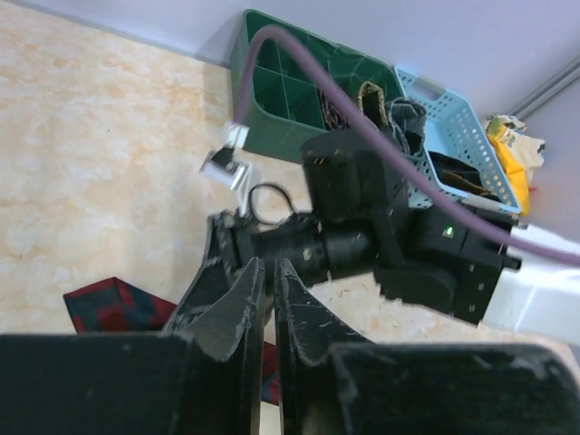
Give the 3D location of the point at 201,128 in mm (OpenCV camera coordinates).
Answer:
(-125, -126, 546)

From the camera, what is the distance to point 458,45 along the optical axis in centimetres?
73.9

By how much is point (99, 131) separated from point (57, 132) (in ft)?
0.151

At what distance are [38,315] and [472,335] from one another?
1.877 ft

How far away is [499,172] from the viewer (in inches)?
29.31

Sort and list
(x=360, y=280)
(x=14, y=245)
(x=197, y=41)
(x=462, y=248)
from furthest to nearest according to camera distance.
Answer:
(x=197, y=41)
(x=360, y=280)
(x=14, y=245)
(x=462, y=248)

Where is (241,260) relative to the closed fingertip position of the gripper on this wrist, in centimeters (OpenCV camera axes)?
(-3.2, 1.6, 17.2)

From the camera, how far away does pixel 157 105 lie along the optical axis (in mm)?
528

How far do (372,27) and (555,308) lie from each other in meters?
0.577

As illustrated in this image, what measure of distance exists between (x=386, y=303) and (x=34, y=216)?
442 mm

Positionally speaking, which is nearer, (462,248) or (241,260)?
(462,248)

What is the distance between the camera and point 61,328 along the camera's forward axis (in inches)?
13.37

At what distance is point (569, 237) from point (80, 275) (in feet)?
2.860

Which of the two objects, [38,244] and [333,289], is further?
[333,289]

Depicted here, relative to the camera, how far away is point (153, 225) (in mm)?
435

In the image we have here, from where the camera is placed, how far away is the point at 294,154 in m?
0.582

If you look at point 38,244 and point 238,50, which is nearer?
point 38,244

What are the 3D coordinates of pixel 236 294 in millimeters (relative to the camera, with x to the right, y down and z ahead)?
(-15, 21, 107)

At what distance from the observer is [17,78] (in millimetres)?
443

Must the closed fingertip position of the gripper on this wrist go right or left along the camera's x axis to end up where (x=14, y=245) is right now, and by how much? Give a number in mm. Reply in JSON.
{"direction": "left", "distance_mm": 254}

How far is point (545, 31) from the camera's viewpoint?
739 millimetres

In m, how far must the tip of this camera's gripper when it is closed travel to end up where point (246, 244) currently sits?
0.169

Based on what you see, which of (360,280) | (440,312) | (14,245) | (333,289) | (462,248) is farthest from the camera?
(360,280)

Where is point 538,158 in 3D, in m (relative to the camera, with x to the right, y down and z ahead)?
(0.515, -0.123, 0.834)

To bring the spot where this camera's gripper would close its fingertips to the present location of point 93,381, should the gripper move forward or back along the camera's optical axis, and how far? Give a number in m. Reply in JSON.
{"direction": "back", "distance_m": 0.116}

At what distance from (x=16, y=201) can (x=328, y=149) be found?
316mm

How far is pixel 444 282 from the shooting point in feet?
0.860
